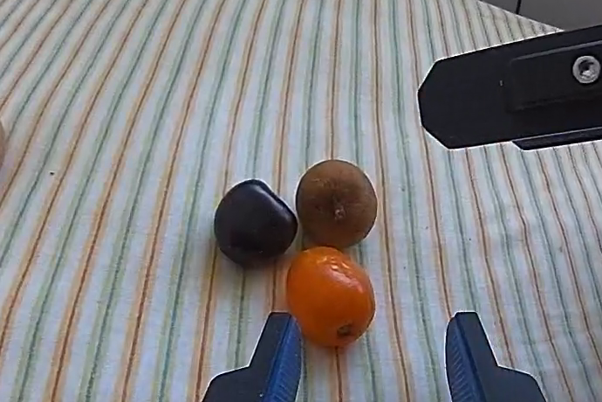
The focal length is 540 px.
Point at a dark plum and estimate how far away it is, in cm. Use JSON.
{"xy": [254, 221], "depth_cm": 14.7}
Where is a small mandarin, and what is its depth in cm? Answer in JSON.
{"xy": [330, 295], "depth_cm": 13.7}
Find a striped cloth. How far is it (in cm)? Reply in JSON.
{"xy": [53, 396], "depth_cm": 10.8}
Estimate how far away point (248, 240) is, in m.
0.146
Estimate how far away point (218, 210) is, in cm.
14.9
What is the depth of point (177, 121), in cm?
18.1
